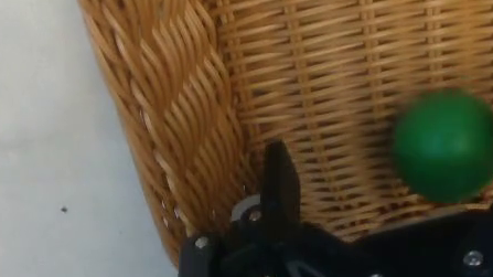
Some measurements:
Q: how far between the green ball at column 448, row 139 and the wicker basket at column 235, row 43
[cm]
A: The distance is about 9.3 centimetres.
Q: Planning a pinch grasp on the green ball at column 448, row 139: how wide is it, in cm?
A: I'd say 4.3 centimetres.
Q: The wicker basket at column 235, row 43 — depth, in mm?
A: Somewhere near 269 millimetres.
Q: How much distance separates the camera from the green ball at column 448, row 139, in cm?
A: The green ball at column 448, row 139 sits about 25.0 centimetres away.
